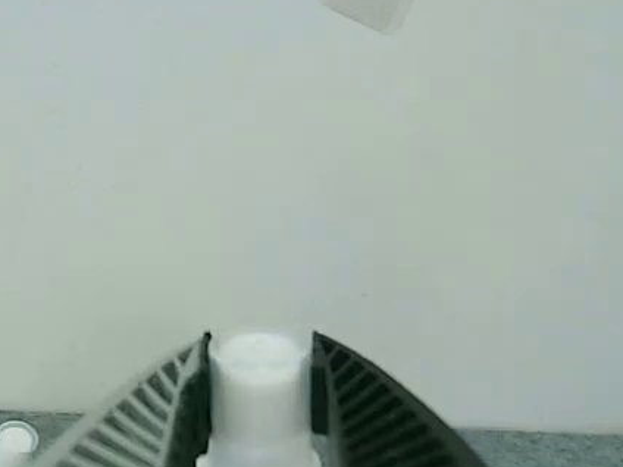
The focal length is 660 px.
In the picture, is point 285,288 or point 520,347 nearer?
point 285,288

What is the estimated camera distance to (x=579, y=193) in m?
0.579

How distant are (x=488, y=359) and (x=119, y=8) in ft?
1.489

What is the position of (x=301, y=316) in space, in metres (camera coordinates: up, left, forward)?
(-0.069, 0.008, 0.547)

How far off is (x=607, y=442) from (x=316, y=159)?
1.656 ft

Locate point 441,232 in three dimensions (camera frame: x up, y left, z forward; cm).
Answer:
(0.1, -10.8, 55.3)

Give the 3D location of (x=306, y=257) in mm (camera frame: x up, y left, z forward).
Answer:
(-19, 4, 522)

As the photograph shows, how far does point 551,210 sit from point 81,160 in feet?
1.272

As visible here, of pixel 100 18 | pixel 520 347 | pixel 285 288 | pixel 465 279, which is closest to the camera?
pixel 100 18

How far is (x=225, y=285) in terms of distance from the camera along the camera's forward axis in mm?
510

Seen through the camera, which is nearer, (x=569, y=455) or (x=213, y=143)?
(x=213, y=143)

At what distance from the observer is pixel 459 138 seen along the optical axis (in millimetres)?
516

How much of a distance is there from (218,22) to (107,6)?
0.067 m

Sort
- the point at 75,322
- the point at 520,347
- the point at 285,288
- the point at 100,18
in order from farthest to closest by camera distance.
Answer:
the point at 520,347
the point at 285,288
the point at 75,322
the point at 100,18

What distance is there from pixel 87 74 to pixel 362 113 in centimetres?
18.9

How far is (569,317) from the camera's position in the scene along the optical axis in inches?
25.62

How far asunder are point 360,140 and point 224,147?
0.336ft

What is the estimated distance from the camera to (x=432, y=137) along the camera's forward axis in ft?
1.666

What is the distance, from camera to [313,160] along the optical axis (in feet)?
1.593

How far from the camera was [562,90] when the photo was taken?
52.6 cm

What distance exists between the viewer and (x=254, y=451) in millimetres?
121

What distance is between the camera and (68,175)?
17.01 inches
